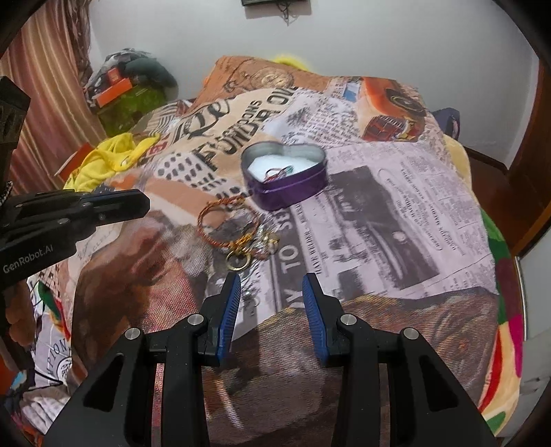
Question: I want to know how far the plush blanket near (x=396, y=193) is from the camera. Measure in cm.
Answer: Close to 20.6 cm.

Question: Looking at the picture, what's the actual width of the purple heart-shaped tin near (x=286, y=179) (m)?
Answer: 0.089 m wide.

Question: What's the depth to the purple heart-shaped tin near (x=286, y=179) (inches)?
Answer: Around 7.7 in.

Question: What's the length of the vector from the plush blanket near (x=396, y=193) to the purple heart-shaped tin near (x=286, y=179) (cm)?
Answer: Around 12.8 cm.

